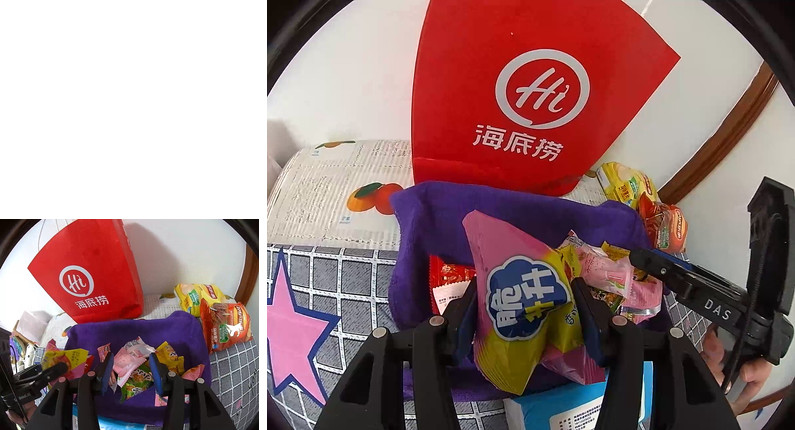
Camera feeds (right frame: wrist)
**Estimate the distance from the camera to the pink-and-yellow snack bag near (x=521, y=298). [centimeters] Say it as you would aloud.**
Eight centimetres

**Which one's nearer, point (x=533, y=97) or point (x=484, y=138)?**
Point (x=533, y=97)

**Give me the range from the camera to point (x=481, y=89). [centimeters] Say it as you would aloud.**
Fourteen centimetres

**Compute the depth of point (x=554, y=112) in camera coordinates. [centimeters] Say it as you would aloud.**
Seventeen centimetres

